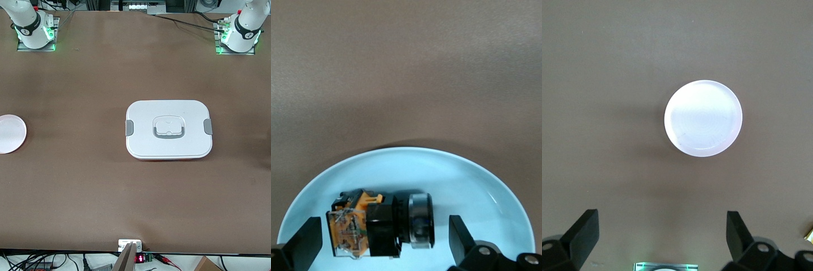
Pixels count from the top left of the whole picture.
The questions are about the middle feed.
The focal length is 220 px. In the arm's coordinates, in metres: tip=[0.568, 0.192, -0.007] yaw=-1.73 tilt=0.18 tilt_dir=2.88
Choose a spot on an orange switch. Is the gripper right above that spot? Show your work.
Orange switch: at (382, 228)
Going straight down, the gripper lands at: (386, 220)
Gap right in the image: about 0.000 m
Gap up in the image: about 0.015 m (measured parallel to the ground, though from here the point appears below the landing spot)
Image right, in the arm's axes = (cos(yaw), sin(yaw)) = (cos(-1.73), sin(-1.73)) = (-0.159, -0.987)
Image up, in the arm's axes = (-sin(yaw), cos(yaw)) = (0.987, -0.159)
Move = gap right * image right + gap up * image up = 0.000 * (-0.159, -0.987) + 0.015 * (0.987, -0.159) = (0.015, -0.002) m
New position = tip + move = (0.568, 0.192) + (0.015, -0.002) = (0.583, 0.190) m
Distance to move = sqrt(0.015^2 + (-0.002)^2) = 0.015 m
Lined up (within 0.02 m)? 0.015 < 0.02, so yes
